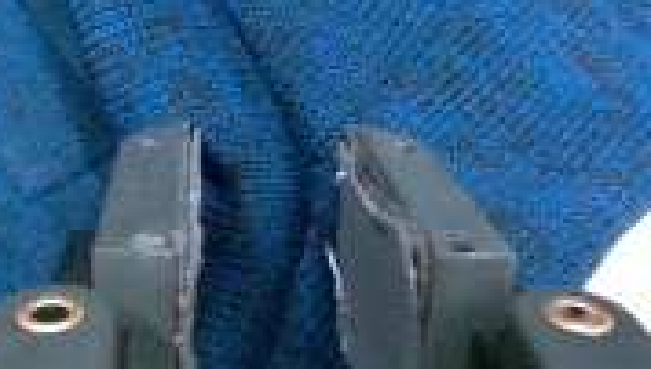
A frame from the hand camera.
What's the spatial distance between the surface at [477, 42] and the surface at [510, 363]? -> 5.9 cm
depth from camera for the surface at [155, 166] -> 8.3 cm
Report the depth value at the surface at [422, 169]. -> 8.6 cm
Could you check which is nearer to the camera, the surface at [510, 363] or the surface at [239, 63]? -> the surface at [510, 363]
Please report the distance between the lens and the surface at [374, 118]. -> 10.4 cm
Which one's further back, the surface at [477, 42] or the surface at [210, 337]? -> the surface at [477, 42]
